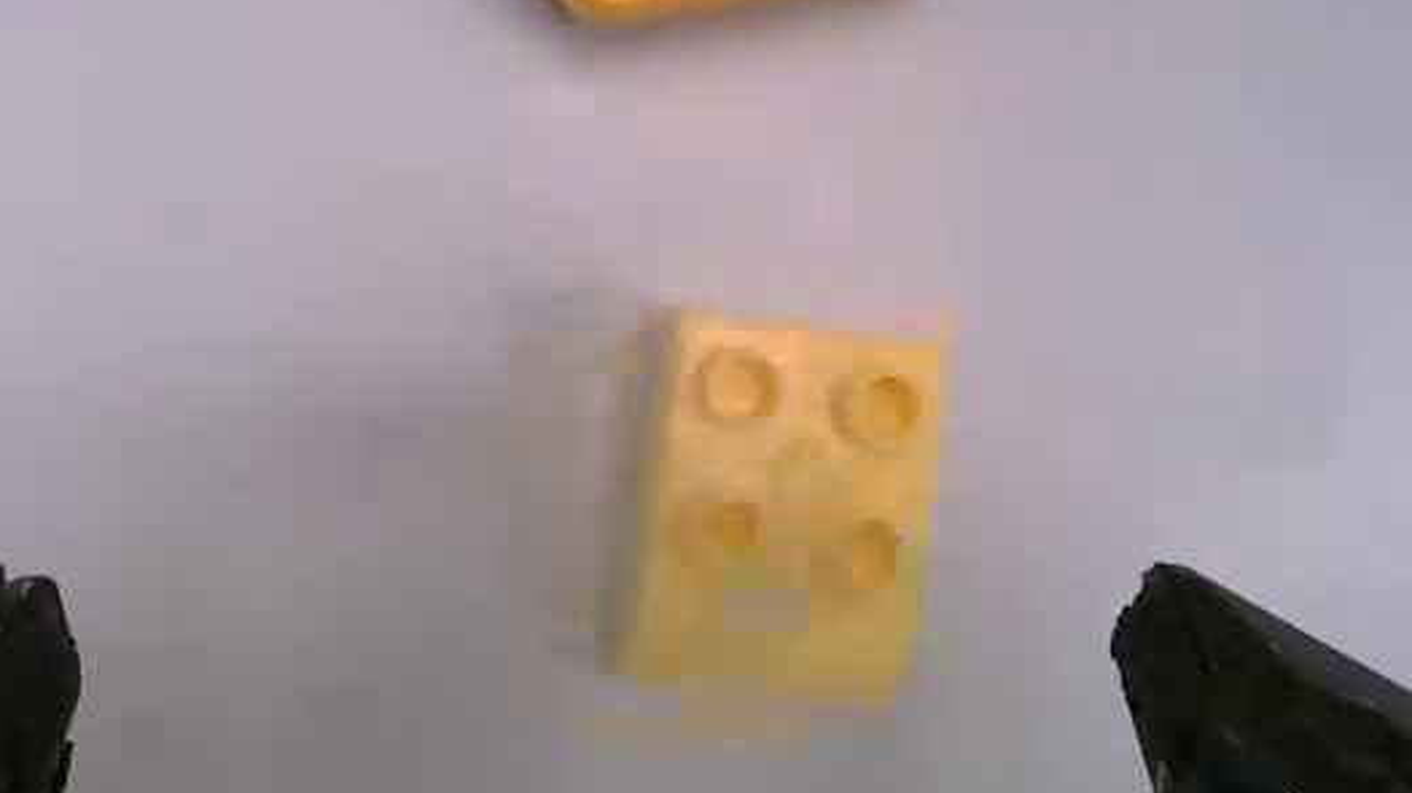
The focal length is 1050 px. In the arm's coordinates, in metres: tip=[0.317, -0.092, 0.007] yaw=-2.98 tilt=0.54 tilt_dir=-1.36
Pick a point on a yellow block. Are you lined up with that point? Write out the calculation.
Yellow block: at (781, 501)
Spot straight below the gripper: (589, 542)
Gap right in the picture ≈ 0.023 m
Gap up in the picture ≈ 0.008 m
Picture right, in the arm's axes = (cos(yaw), sin(yaw)) = (cos(-2.98), sin(-2.98)) = (-0.987, -0.161)
Picture up, in the arm's axes = (-sin(yaw), cos(yaw)) = (0.161, -0.987)
Move = gap right × picture right + gap up × picture up = 0.023 × (-0.987, -0.161) + 0.008 × (0.161, -0.987) = (-0.021, -0.012) m
Goal = tip + move = (0.317, -0.092) + (-0.021, -0.012) = (0.296, -0.104) m
Length of the move = √((-0.021)² + (-0.012)²) = 0.024 m
Lined up (within 0.02 m)? 0.024 ≥ 0.02, so no
